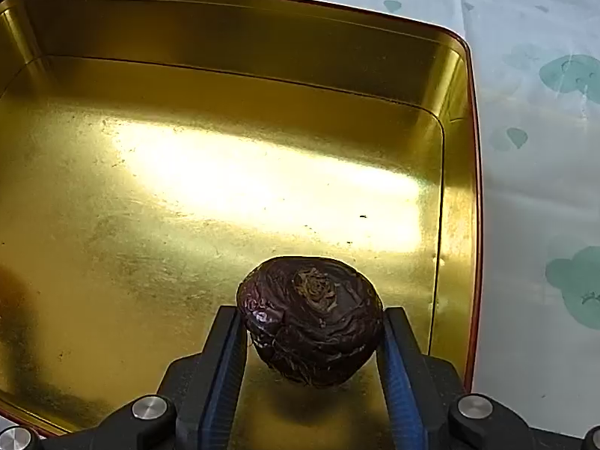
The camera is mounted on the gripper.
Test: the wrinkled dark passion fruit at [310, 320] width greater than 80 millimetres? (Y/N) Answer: N.
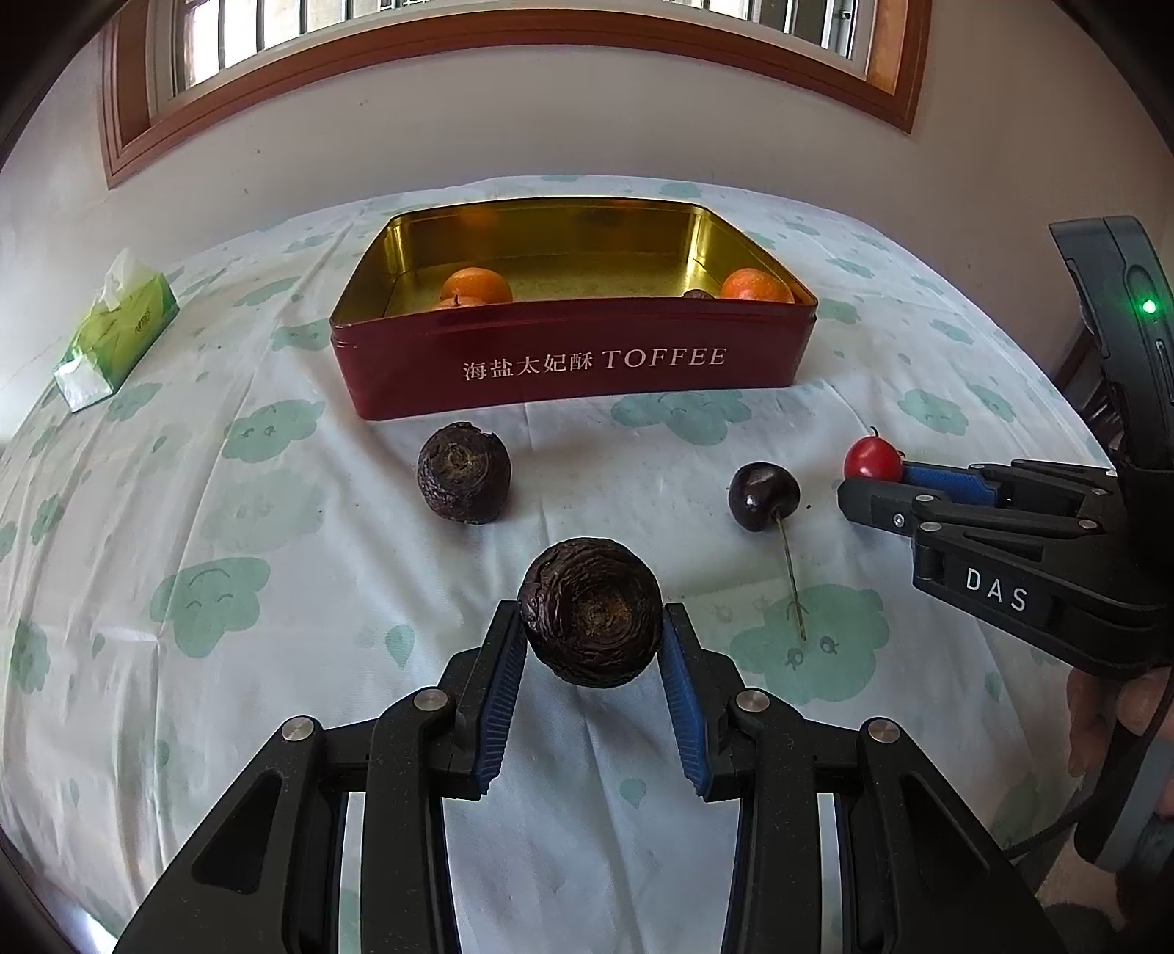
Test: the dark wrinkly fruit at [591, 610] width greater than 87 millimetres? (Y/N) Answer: N.
